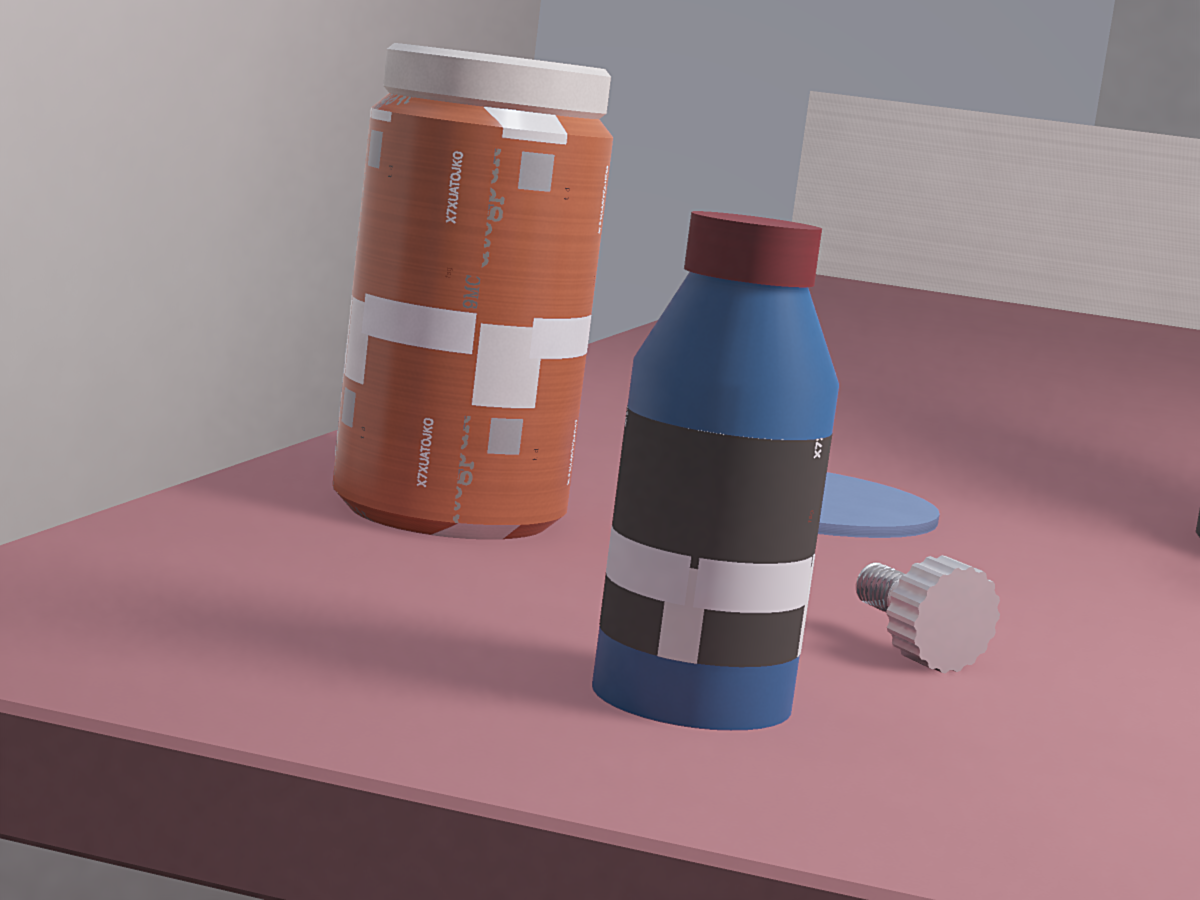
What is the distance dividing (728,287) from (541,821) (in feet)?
0.425

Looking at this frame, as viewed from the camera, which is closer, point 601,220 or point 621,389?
point 601,220

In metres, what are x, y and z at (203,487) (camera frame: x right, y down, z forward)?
(-0.124, 0.012, 0.646)

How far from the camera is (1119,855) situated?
16.38 inches

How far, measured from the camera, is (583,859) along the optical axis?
1.295 feet

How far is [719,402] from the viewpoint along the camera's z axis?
45.1 cm

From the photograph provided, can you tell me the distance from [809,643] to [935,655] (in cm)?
3.5

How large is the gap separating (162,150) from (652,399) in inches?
30.39

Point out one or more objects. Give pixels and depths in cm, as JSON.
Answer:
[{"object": "bolt", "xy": [934, 610], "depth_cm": 53.0}]

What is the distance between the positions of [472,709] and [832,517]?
0.884ft

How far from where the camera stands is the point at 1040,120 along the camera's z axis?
5.576 ft

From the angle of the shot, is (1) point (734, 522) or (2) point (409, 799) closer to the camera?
(2) point (409, 799)

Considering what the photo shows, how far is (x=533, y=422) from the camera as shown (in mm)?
616

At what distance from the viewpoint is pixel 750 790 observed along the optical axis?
16.82 inches

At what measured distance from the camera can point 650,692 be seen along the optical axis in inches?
18.33

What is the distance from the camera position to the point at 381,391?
2.013 feet

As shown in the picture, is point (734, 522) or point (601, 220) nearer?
point (734, 522)

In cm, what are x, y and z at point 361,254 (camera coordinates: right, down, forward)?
(-7.2, -5.9, 62.1)
